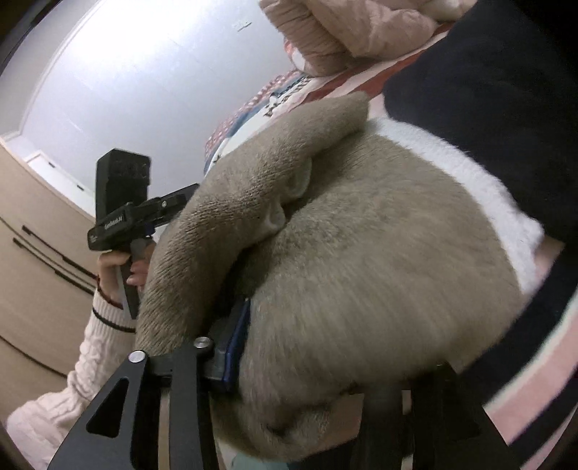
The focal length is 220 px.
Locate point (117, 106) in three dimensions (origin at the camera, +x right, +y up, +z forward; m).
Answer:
(-1.527, 1.265, 1.288)

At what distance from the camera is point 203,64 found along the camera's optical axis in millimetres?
1394

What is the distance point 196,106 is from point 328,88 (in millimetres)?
1719

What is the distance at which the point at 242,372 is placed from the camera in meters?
0.079

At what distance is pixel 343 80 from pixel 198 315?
55.5cm

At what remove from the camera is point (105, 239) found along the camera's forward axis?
0.198 meters

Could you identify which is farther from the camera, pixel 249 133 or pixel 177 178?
pixel 177 178

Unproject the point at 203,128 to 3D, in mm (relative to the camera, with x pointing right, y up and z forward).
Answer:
(-750, 1081, 1748)

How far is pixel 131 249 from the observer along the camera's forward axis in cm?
23.7

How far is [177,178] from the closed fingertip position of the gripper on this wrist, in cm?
220.3

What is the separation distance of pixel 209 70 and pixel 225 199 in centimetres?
215.1

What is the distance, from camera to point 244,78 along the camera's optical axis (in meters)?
1.596

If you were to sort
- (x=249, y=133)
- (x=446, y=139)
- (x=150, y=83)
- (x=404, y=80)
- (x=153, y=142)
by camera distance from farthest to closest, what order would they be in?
1. (x=153, y=142)
2. (x=150, y=83)
3. (x=249, y=133)
4. (x=404, y=80)
5. (x=446, y=139)

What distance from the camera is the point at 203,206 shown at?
104mm

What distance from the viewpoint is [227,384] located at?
0.068 meters

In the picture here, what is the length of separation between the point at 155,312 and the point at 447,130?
242 millimetres

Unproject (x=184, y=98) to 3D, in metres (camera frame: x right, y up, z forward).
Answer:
(-0.903, 1.323, 1.525)

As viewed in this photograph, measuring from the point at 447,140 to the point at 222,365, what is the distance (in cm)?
21.3

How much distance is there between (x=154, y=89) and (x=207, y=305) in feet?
7.204

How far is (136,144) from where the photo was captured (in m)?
1.598

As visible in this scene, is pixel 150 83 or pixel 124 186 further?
pixel 150 83

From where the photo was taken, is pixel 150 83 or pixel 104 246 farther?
pixel 150 83

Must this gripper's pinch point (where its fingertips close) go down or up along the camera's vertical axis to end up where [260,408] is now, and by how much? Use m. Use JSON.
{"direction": "down", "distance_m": 0.028}

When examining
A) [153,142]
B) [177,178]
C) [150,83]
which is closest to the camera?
[150,83]

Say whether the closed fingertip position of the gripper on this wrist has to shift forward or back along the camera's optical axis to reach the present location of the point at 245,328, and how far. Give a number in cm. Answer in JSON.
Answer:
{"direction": "back", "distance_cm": 3.7}

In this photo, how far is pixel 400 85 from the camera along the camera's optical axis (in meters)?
0.203

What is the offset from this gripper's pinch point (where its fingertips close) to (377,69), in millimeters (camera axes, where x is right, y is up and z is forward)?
(198, 416, 209)
